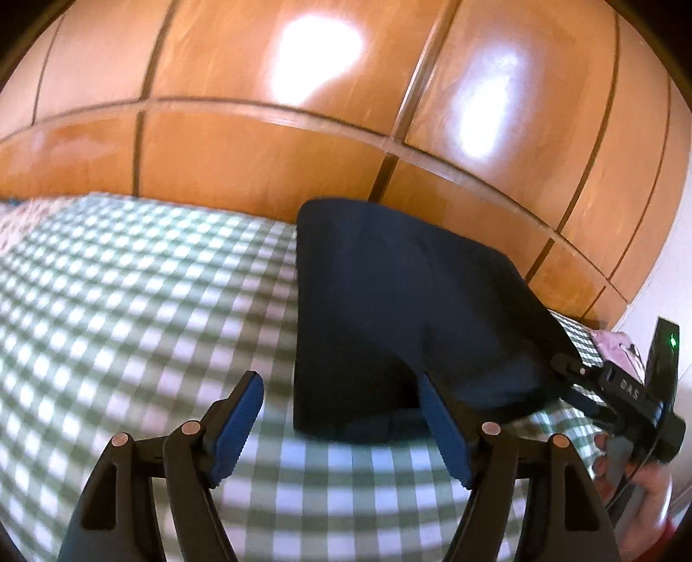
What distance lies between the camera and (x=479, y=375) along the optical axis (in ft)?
0.517

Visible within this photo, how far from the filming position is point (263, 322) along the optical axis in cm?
20.9

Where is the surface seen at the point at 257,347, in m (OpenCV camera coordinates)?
(-0.061, 0.034, 0.190)

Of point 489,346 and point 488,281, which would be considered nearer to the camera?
point 489,346

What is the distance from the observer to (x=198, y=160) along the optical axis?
0.319 metres

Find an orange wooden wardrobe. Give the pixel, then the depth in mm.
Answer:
(302, 129), 308 mm

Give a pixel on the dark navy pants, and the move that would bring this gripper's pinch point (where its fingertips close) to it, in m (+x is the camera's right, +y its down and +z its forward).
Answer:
(389,311), offset (0.033, -0.028, 0.044)

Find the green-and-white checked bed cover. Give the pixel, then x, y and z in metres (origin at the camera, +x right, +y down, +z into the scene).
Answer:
(129, 302), at (-0.181, 0.001, 0.175)

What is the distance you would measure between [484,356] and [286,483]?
0.158 meters

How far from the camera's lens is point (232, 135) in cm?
30.3

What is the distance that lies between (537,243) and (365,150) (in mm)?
399

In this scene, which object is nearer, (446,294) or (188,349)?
(188,349)

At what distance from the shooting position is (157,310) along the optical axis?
0.182 m

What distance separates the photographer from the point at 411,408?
12.8 cm

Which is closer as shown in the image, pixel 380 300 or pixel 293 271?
pixel 380 300

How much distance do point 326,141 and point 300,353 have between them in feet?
1.014

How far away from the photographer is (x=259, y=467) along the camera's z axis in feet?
0.415

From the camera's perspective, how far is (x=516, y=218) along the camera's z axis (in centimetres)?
39.9

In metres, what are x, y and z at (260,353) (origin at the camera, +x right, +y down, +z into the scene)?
(-0.059, 0.038, 0.187)

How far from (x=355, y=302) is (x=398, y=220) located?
0.144 meters
